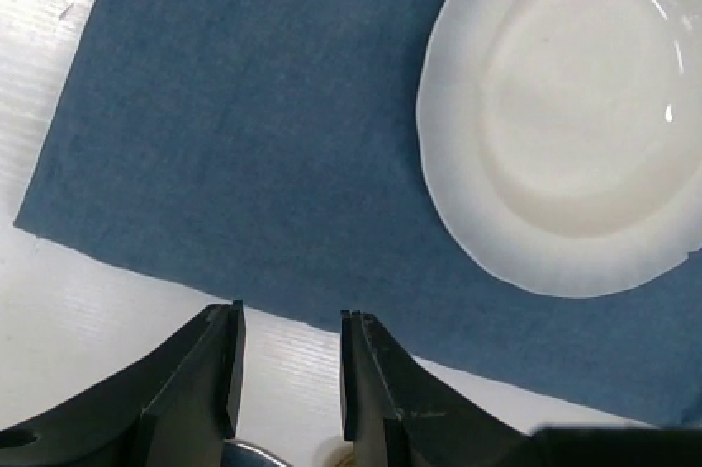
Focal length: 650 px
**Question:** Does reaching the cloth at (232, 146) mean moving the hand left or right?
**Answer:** Left

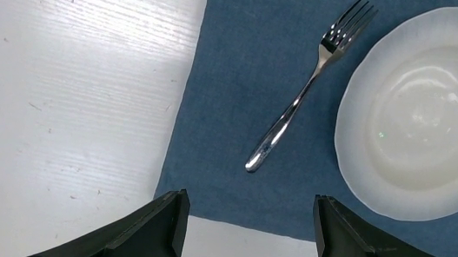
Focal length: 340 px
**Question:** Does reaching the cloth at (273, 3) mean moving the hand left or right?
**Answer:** Right

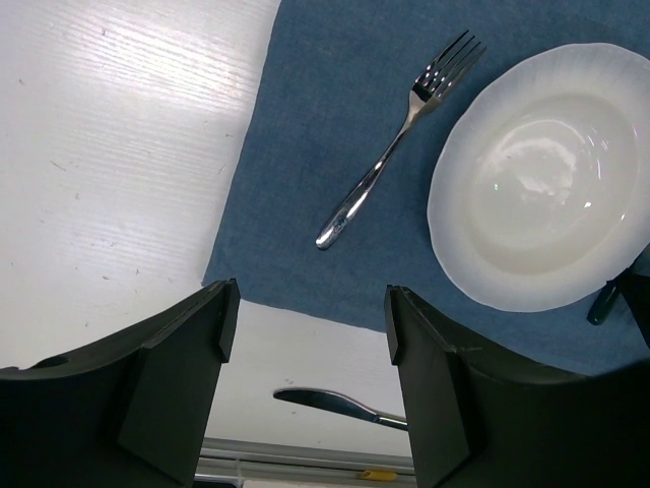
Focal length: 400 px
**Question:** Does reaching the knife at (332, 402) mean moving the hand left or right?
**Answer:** Right

